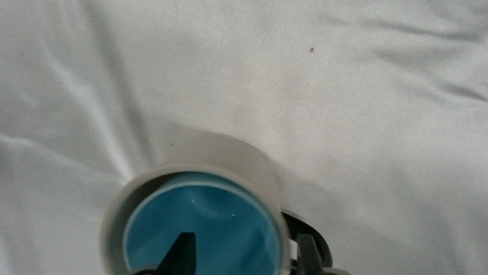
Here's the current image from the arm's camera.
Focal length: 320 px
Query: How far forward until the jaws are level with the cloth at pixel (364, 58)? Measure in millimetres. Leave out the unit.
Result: 63
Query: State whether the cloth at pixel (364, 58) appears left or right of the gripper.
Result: right
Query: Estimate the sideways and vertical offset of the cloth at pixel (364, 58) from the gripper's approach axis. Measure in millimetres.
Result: 78 to the right, 112 up
